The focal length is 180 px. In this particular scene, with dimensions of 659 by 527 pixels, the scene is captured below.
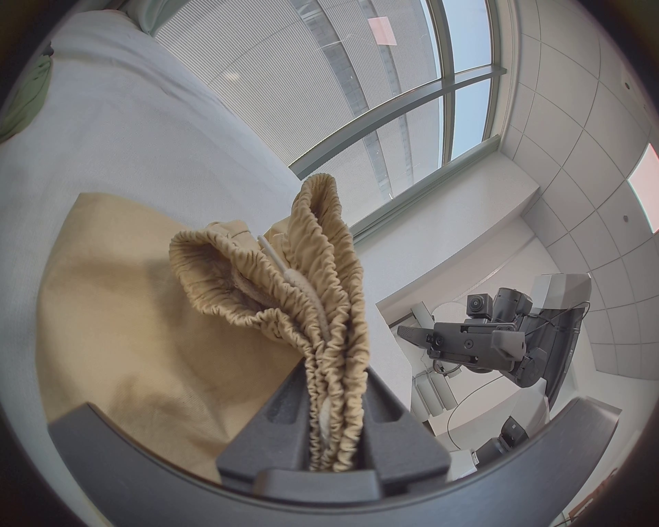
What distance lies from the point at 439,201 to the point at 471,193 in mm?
425

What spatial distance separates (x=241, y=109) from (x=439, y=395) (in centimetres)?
325.8

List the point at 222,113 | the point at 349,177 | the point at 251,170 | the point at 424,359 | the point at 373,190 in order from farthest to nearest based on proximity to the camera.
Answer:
the point at 424,359 > the point at 373,190 > the point at 349,177 > the point at 222,113 > the point at 251,170

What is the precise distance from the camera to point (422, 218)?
6.114 ft

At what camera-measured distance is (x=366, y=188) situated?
1708mm

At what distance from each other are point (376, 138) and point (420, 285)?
179.2 centimetres

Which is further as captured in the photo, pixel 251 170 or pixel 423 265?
pixel 423 265

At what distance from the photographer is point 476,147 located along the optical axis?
5.150ft

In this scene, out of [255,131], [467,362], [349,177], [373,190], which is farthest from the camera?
[373,190]

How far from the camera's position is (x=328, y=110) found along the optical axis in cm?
101.5

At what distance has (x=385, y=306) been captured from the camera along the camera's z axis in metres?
2.267

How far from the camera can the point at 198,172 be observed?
0.708ft

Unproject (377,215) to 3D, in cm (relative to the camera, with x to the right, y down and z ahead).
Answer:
(52.6, -52.8, 189.2)

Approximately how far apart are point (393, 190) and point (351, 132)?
37.61 inches

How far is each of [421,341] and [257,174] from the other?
53.7 cm

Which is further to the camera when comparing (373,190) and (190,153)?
(373,190)

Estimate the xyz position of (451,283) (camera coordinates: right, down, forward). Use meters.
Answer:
(1.728, 0.278, 2.201)

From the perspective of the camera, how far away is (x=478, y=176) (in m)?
1.654

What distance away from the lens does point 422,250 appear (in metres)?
1.823

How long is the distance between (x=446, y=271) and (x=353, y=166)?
1925mm

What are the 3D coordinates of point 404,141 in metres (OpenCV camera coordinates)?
(0.704, -1.145, 1.381)

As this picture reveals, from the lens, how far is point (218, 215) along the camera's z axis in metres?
0.215

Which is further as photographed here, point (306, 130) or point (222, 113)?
point (306, 130)
